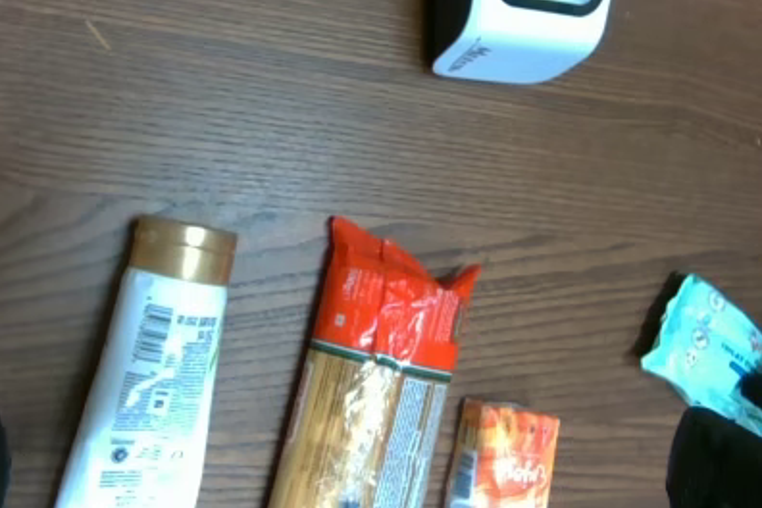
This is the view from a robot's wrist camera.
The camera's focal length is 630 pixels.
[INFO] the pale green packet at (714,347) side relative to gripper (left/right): Right.
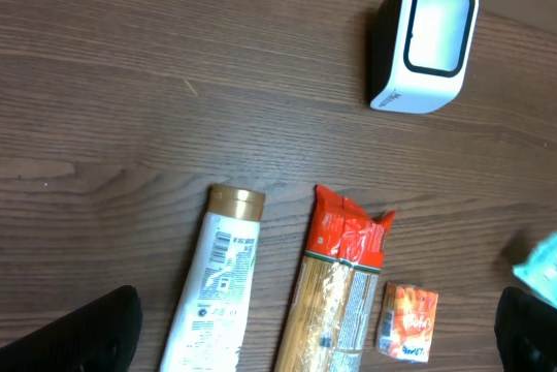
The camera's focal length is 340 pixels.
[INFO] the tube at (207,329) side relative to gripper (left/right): Left.
